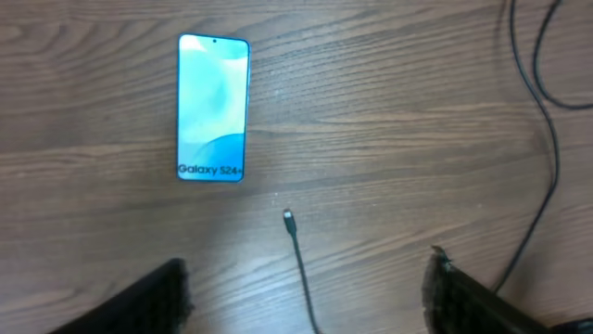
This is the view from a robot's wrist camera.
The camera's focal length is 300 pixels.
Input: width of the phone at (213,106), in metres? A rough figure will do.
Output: 0.07 m
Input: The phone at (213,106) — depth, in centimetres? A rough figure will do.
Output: 33 cm
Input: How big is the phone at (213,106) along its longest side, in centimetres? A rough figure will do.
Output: 16 cm
